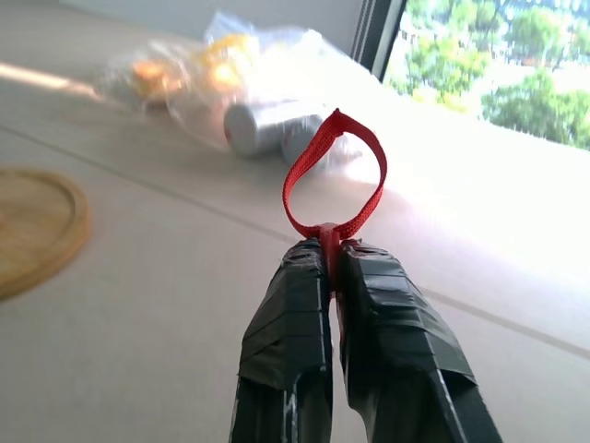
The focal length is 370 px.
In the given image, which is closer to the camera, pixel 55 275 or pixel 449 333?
pixel 449 333

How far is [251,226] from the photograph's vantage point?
294 millimetres

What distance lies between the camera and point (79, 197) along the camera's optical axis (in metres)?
0.276

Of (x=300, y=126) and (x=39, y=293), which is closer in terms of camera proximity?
(x=39, y=293)

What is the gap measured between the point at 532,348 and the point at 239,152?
11.74 inches

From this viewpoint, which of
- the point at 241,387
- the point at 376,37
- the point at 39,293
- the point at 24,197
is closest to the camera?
the point at 241,387

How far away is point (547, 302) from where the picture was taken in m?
0.282

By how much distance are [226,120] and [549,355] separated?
32.8 centimetres

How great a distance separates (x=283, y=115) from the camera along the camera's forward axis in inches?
13.86

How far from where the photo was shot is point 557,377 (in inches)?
9.02

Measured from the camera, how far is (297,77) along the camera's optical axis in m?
0.398

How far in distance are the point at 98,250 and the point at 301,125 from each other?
0.204 meters

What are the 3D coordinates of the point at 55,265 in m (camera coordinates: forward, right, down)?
(0.227, -0.147, 0.028)

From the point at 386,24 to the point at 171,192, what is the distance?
0.681 m

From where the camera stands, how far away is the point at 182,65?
40.1 centimetres

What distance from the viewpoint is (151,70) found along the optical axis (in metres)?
0.400

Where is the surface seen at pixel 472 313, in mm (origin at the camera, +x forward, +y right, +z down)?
(262, 132, 67)

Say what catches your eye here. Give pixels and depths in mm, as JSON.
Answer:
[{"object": "keychain", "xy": [336, 185], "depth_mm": 367}]
